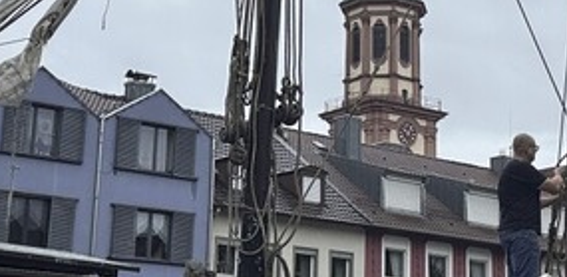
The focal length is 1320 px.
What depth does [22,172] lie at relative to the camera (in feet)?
101

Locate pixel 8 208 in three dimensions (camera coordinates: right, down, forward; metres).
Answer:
(-6.01, 1.52, 29.64)

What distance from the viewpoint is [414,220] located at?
123 ft

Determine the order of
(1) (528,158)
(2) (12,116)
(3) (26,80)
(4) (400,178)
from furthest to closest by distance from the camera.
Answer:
(4) (400,178), (2) (12,116), (1) (528,158), (3) (26,80)

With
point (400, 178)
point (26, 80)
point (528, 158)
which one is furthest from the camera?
point (400, 178)

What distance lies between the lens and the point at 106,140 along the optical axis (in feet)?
106

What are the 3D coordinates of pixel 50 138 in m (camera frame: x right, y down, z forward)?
(-5.46, -0.01, 31.60)

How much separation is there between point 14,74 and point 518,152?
4783 mm

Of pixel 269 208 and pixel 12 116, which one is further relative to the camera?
pixel 12 116

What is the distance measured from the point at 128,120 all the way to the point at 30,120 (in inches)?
102

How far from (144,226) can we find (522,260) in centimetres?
2338

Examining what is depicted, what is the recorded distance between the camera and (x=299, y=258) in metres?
34.3

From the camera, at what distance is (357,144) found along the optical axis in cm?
4293

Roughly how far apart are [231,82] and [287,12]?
641 millimetres

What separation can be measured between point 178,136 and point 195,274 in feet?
90.4

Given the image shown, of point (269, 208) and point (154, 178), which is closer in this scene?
point (269, 208)

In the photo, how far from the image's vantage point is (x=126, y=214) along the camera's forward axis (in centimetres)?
3214

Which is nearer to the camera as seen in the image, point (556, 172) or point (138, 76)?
point (556, 172)

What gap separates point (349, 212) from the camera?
35750 mm

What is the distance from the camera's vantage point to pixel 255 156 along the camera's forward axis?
271 inches

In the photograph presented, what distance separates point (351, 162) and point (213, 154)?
561cm

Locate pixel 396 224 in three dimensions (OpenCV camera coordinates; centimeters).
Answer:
(314, 237, 3654)

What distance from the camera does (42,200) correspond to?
3120 centimetres
